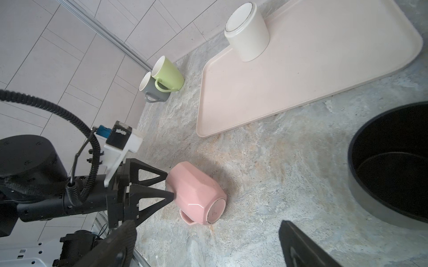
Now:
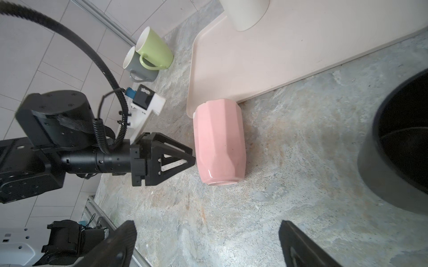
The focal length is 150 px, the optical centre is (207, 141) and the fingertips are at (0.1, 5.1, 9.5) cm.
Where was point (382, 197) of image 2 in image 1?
[370, 212]
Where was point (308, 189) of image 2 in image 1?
[307, 204]
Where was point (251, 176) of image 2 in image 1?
[255, 191]
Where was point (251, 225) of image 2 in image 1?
[256, 237]
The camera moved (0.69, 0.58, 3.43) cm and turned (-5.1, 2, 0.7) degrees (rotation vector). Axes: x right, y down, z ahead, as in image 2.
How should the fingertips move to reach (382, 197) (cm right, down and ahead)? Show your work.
Match in image 1: (370, 212)
Lens distortion: small
Without the rotation = (370, 212) rotated by (5.1, -2, -0.7) degrees = (354, 192)
Disparity in x = 354 - 382 = -28 px
Pixels from centre = 354 - 207 = 147 px
Depth = (focal length · move right - pixels from centre · move ahead) / disparity = (150 · 0.69 - 147 · 3.43) / (-28) = (103.5 - 504.21) / (-28) = -400.71 / (-28) = 14.3 cm
Right of the camera ≈ 16.8 cm
Down from the camera ≈ 5.0 cm
From the fingertips = (right, down, depth) - fingertips = (16.8, 5.0, 14.3) - (0.1, 5.1, 9.5) = (16.7, -0.1, 4.8) cm
If I closed now, would that point be between the fingertips? no
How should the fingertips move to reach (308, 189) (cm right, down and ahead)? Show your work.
Match in image 1: (307, 204)
Lens distortion: small
Without the rotation = (307, 204) rotated by (5.1, -2, -0.7) degrees = (297, 187)
Disparity in x = 297 - 308 = -11 px
Pixels from centre = 297 - 207 = 90 px
Depth = (focal length · move right - pixels from centre · move ahead) / disparity = (150 · 0.69 - 90 · 3.43) / (-11) = (103.5 - 308.7) / (-11) = -205.2 / (-11) = 18.7 cm
Right of the camera ≈ 12.7 cm
Down from the camera ≈ 5.6 cm
From the fingertips = (right, down, depth) - fingertips = (12.7, 5.6, 18.7) - (0.1, 5.1, 9.5) = (12.6, 0.5, 9.2) cm
If I closed now, would that point be between the fingertips? no
